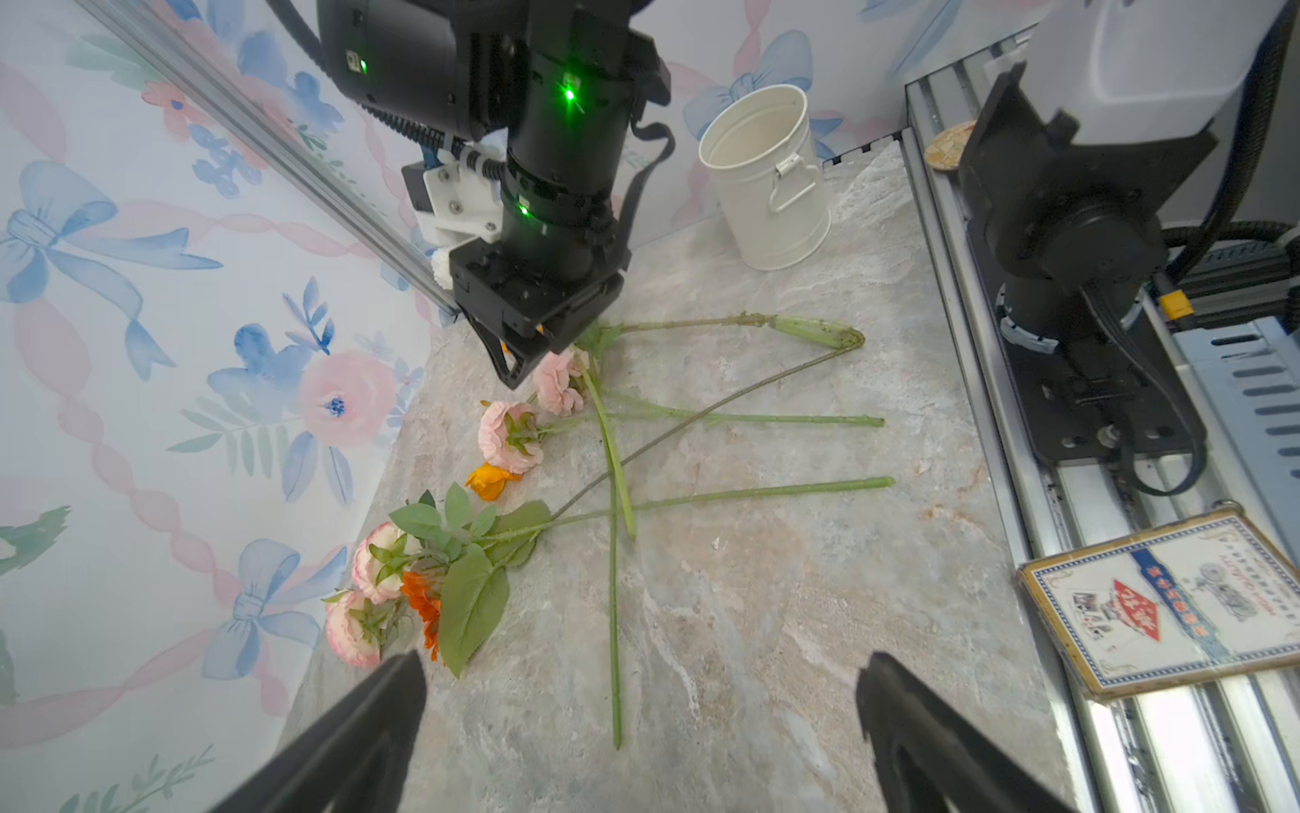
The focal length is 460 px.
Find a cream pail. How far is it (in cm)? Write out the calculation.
Location: (760, 183)
Opposite edges: (716, 190), (818, 168)
Apparent span = sqrt((818 - 716)^2 + (190 - 168)^2) = 104 px
True span ≈ 8.5 cm
Distance = focal length * true span / apparent span = 460 * 8.5 / 104 = 37.6 cm
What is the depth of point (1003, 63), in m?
0.428
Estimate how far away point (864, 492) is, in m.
0.319
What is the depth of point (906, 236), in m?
0.398
